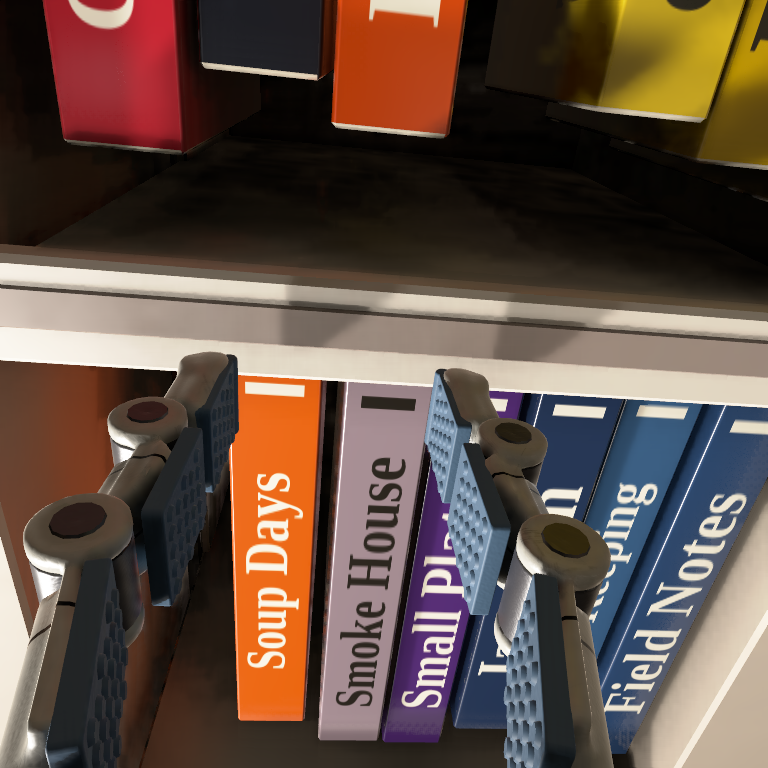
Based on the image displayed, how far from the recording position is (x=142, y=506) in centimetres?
10.3

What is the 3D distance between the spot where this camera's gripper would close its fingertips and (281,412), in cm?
9.1

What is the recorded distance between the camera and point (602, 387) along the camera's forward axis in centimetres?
18.1

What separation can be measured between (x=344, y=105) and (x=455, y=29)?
37 millimetres

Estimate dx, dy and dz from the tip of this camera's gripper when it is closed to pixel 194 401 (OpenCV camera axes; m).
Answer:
(-0.028, -0.008, -0.016)

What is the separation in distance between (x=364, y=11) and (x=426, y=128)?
0.115ft

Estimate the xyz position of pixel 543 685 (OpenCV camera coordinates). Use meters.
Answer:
(0.020, 0.038, 0.074)

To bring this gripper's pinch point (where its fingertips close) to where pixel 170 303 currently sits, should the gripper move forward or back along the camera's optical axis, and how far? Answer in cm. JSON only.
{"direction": "forward", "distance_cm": 2.0}

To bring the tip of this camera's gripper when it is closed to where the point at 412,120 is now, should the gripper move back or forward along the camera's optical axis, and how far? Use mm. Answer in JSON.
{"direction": "forward", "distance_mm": 37}

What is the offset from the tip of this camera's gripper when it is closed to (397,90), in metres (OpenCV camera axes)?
(0.016, -0.098, 0.033)

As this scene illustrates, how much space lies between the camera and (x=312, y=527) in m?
0.255

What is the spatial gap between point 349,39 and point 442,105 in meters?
0.032

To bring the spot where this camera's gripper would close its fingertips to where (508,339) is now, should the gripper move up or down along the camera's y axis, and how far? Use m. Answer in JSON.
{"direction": "up", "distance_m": 0.025}

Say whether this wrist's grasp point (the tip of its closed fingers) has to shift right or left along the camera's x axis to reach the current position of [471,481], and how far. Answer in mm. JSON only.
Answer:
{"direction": "right", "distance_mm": 29}

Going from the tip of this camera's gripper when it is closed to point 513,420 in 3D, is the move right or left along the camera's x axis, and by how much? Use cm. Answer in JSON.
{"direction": "right", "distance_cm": 4.0}

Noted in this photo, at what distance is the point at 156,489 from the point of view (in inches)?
3.89

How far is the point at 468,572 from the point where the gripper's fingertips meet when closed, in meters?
0.047

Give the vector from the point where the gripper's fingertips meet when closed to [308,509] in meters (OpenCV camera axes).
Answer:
(-0.020, 0.041, 0.111)

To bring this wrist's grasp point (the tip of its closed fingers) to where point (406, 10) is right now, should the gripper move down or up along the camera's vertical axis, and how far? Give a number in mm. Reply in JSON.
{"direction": "up", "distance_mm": 115}

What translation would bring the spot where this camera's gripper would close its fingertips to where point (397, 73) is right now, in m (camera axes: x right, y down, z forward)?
(0.016, -0.102, 0.031)
